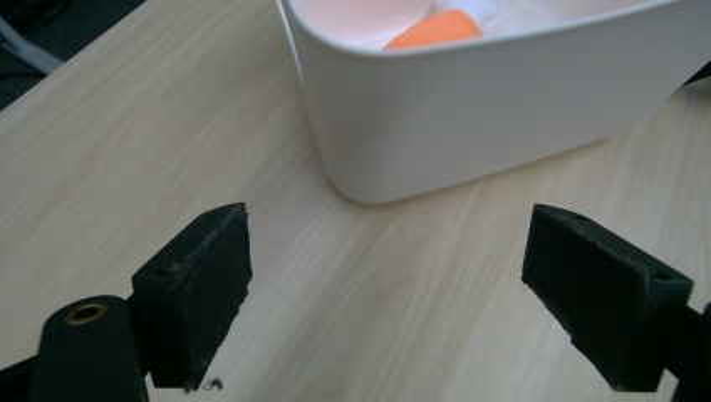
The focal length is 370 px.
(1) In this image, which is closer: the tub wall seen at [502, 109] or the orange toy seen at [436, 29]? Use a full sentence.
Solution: Of the tub wall seen at [502, 109] and the orange toy seen at [436, 29], the lower depth value goes to the tub wall.
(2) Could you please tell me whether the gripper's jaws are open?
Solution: Yes, the gripper's jaws are open.
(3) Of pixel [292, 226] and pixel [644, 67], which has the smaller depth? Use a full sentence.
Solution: Between pixel [292, 226] and pixel [644, 67], the one that comes first in depth is pixel [644, 67].
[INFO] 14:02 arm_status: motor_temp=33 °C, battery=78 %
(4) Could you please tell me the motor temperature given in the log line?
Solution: The motor temperature in the log line is 33 °C.
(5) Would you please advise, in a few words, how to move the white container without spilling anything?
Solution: Keep it level and upright.
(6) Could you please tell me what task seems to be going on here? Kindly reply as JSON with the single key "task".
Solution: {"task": "possibly picking items out of a container or placing them into it"}
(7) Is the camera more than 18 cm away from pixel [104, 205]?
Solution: Yes.
